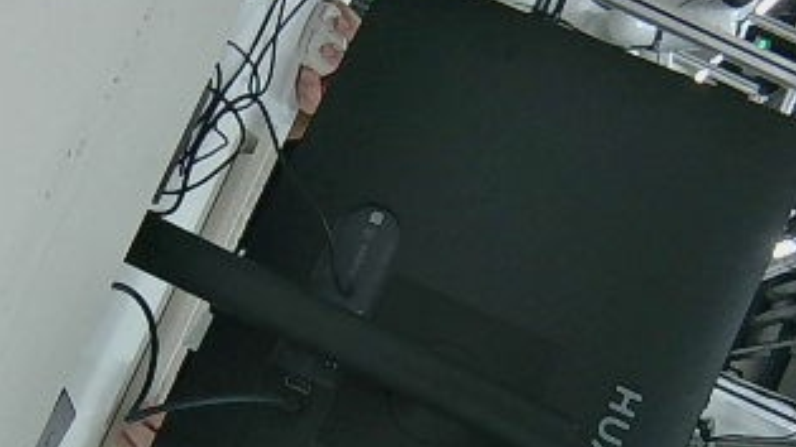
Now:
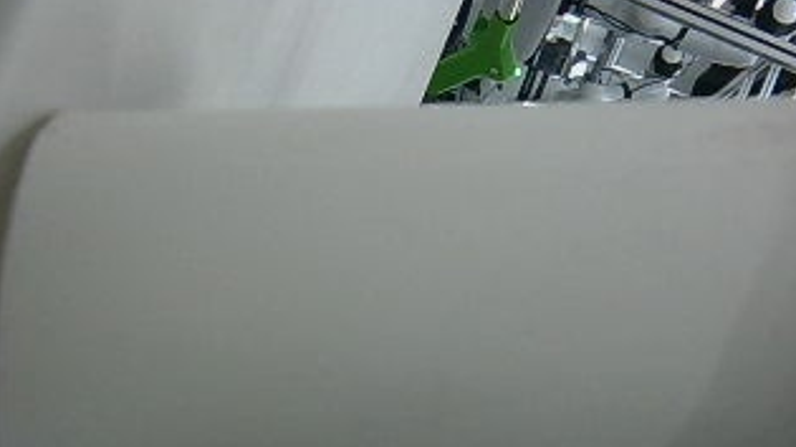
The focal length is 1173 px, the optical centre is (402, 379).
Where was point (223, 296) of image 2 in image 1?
out of view
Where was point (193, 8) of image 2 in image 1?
out of view
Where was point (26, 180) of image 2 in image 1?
out of view
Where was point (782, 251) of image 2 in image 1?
out of view
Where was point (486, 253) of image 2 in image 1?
out of view
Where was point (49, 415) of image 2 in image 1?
out of view
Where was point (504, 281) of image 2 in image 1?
out of view
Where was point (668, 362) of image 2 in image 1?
out of view
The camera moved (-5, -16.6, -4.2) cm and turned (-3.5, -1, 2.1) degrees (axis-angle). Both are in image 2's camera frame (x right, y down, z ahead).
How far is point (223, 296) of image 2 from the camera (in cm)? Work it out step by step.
In image 1: out of view, so can't triangulate
Depth by eye: about 11.8 cm
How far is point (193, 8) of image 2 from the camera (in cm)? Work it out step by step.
In image 1: out of view, so can't triangulate
Depth by eye: about 18.4 cm
